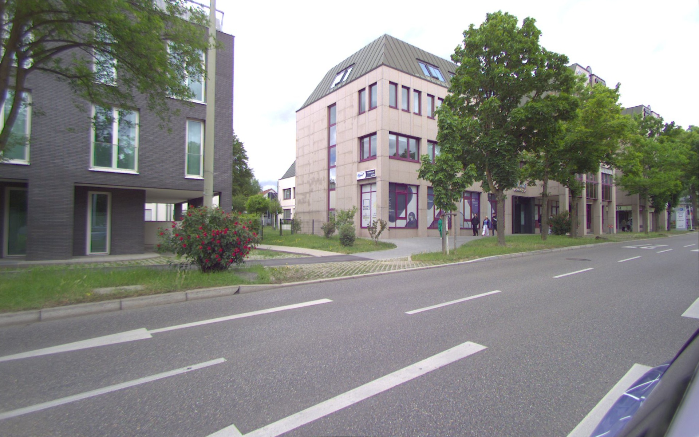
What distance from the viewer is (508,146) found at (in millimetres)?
17368

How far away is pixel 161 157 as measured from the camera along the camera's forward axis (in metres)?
15.9

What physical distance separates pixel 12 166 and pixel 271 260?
28.3ft

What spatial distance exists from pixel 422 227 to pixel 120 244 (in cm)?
1813

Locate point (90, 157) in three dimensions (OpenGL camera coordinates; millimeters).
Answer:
(-10260, 2225, -14608)

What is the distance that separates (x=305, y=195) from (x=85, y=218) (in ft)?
59.2

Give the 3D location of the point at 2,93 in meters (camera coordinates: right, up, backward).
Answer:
(-6.13, 2.09, -6.46)

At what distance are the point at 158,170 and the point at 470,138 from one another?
49.4ft

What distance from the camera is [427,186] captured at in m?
25.8

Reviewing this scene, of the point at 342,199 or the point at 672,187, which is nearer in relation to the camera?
the point at 342,199

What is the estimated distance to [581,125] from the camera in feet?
64.1

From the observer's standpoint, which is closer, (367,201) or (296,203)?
(367,201)

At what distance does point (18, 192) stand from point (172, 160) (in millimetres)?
7897

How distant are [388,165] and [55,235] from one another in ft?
57.3

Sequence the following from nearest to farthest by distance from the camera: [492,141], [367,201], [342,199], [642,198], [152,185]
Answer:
[152,185] < [492,141] < [367,201] < [342,199] < [642,198]

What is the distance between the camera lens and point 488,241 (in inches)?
763

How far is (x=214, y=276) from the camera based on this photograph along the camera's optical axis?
7.55m

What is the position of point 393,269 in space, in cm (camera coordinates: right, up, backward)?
(136, -148, -1008)

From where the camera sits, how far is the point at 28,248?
523 inches

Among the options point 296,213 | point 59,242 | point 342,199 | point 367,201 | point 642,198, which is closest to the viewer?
point 59,242

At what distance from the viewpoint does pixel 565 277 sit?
30.3ft

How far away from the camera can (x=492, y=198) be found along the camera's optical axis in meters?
31.1

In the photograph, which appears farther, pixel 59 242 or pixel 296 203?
pixel 296 203
